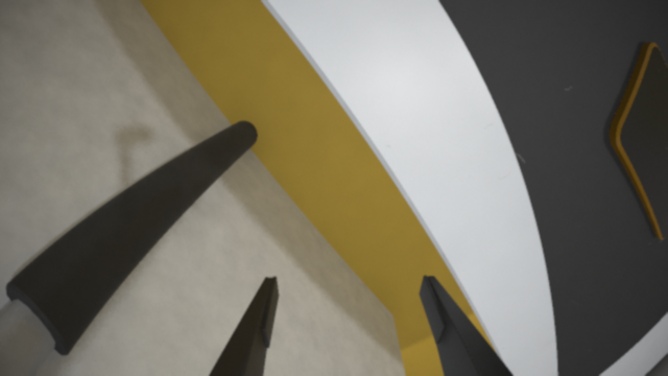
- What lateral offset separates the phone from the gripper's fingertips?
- right: 6.5 inches
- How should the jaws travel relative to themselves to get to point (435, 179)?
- right: 1.3 inches, up: 2.0 inches and forward: 0.3 inches
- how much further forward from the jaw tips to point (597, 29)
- 0.3 inches
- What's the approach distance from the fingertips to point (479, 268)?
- 0.2 inches
